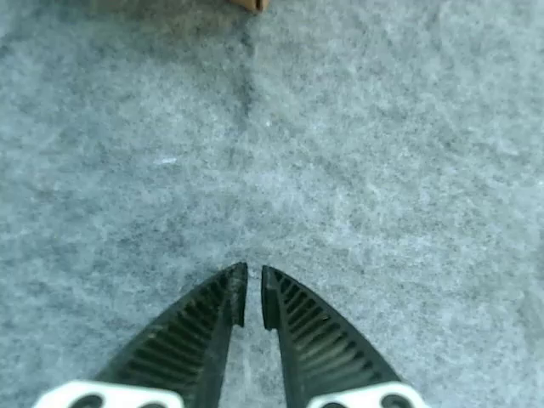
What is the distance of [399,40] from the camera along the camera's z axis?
0.487ft

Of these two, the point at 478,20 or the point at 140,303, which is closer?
the point at 140,303

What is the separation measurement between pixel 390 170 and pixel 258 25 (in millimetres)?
73

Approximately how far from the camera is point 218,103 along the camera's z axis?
139 millimetres

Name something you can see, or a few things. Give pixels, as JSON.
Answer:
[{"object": "cardboard box", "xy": [246, 4]}]

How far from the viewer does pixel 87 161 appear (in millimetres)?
132

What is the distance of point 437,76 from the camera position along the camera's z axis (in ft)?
0.486

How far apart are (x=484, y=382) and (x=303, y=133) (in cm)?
11.0

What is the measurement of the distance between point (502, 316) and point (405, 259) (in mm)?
41

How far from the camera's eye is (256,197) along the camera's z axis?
0.135 metres

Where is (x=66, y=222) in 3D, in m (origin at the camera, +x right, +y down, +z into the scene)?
(-0.072, 0.006, 0.128)

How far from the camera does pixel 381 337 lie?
0.444 ft

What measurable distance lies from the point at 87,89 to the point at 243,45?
0.190ft

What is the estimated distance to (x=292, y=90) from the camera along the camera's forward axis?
0.465 ft

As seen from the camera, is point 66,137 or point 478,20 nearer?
point 66,137

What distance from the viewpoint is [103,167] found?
5.20 inches

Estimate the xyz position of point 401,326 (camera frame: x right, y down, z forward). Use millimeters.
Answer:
(42, 43, 136)
